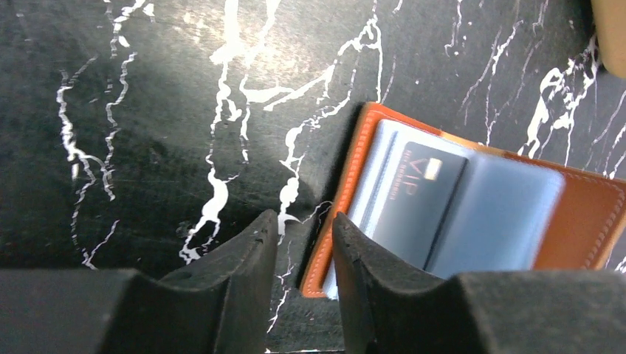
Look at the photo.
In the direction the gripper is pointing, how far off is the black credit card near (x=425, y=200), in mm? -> Approx. 18 mm
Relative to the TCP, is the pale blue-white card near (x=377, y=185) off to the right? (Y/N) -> Y
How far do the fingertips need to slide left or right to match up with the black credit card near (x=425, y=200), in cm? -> Right 7 cm
